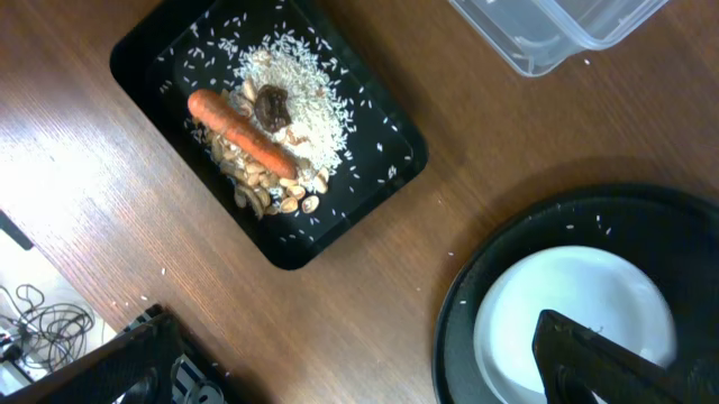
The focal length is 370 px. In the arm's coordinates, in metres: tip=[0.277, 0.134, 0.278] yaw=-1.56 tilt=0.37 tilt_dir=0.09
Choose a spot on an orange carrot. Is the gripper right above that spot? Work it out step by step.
Orange carrot: at (210, 108)
Spot straight below the gripper: (367, 214)
Error right in the picture ≈ -0.148 m
Error up in the picture ≈ 0.099 m
Picture right, in the arm's axes = (cos(yaw), sin(yaw)) = (cos(-1.56), sin(-1.56)) = (0.011, -1.000)
Picture up, in the arm's axes = (-sin(yaw), cos(yaw)) = (1.000, 0.011)
Move = error right × picture right + error up × picture up = -0.148 × (0.011, -1.000) + 0.099 × (1.000, 0.011) = (0.097, 0.149) m
Goal = tip + move = (0.277, 0.134) + (0.097, 0.149) = (0.374, 0.283) m
Length of the move = √(0.097² + 0.149²) = 0.178 m
Lined up (within 0.02 m)? 0.178 ≥ 0.02, so no
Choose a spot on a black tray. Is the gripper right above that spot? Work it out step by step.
Black tray: at (290, 237)
Spot straight below the gripper: (367, 214)
Error right in the picture ≈ -0.080 m
Error up in the picture ≈ -0.028 m
Picture right, in the arm's axes = (cos(yaw), sin(yaw)) = (cos(-1.56), sin(-1.56)) = (0.011, -1.000)
Picture up, in the arm's axes = (-sin(yaw), cos(yaw)) = (1.000, 0.011)
Move = error right × picture right + error up × picture up = -0.080 × (0.011, -1.000) + (-0.028) × (1.000, 0.011) = (-0.029, 0.080) m
Goal = tip + move = (0.277, 0.134) + (-0.029, 0.080) = (0.248, 0.214) m
Length of the move = √((-0.029)² + 0.080²) = 0.085 m
Lined up (within 0.02 m)? 0.085 ≥ 0.02, so no
